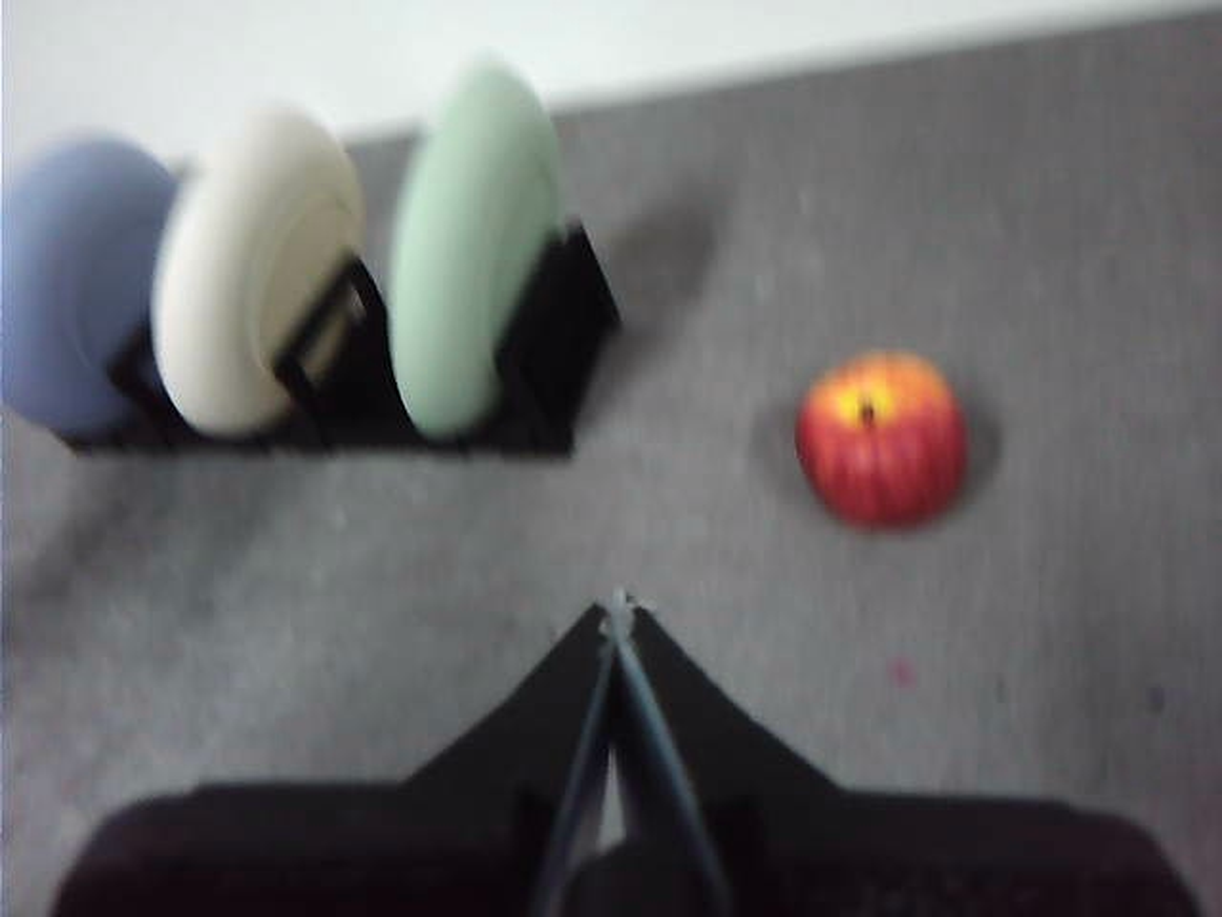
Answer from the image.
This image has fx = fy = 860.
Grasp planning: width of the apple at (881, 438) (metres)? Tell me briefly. The width of the apple at (881, 438) is 0.070 metres.
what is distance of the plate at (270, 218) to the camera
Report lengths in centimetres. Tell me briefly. From the viewpoint of this photo, the plate at (270, 218) is 45.9 centimetres away.
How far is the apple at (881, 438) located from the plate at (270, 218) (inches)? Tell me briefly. As the crow flies, the apple at (881, 438) to the plate at (270, 218) is 13.1 inches.
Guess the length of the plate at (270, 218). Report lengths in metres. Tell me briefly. The span of the plate at (270, 218) along its longest direction is 0.181 metres.
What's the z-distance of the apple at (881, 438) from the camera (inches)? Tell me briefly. The camera is separated from the apple at (881, 438) by 14.4 inches.
